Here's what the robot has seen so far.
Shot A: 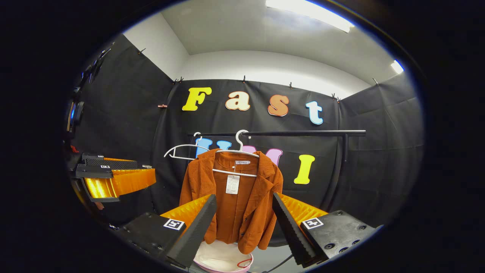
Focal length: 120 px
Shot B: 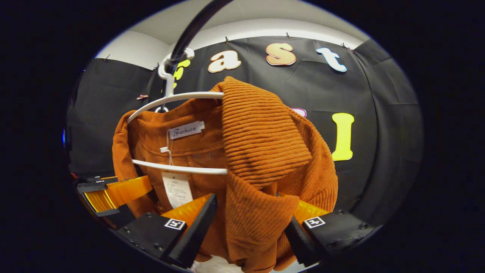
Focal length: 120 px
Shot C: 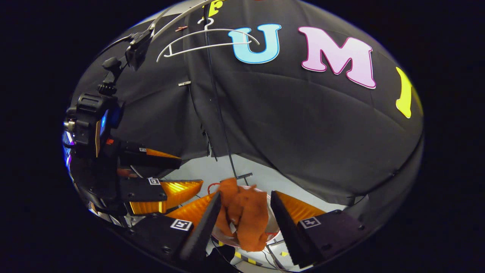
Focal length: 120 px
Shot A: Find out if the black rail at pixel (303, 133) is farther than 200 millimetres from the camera Yes
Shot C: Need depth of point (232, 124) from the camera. Estimated at 971 millimetres.
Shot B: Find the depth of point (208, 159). Around 134 millimetres.
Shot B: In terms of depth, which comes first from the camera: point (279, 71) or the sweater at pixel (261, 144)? The sweater at pixel (261, 144) is closer.
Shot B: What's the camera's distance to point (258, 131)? Its depth is about 92 millimetres.
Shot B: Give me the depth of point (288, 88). About 564 millimetres from the camera.
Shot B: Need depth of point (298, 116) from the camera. About 103 millimetres.
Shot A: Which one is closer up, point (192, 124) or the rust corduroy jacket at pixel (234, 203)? The rust corduroy jacket at pixel (234, 203), it seems.
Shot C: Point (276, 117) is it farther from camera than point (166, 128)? No
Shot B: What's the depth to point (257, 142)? 90 millimetres.
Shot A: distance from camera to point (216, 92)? Its depth is about 1105 millimetres.
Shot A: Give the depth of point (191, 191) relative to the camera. 397 millimetres or so.
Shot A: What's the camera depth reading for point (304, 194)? Looks like 877 millimetres.
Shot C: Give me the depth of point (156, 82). 685 millimetres.
